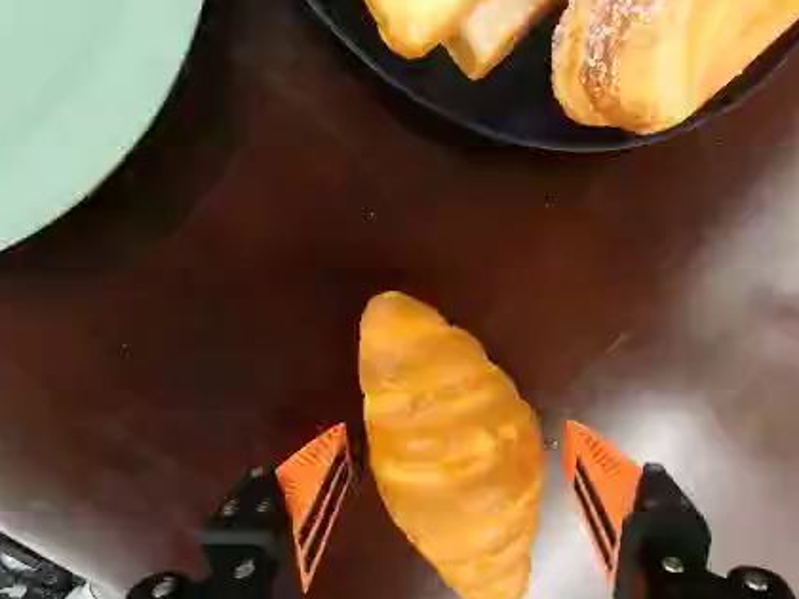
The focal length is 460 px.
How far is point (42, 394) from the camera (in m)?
0.17
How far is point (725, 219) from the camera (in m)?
0.21
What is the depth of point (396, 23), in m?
0.14
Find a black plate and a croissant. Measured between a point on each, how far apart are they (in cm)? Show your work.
Black plate: pixel (510, 105), depth ≈ 17.5 cm
Croissant: pixel (457, 447), depth ≈ 16.0 cm
Difference in the image plane ≈ 13.0 cm
Depth difference = 17.5 - 16.0 = 1.5 cm
Distance = √(difference in the image plane² + depth difference²) = √(13.0² + 1.5²) = 13.1 cm
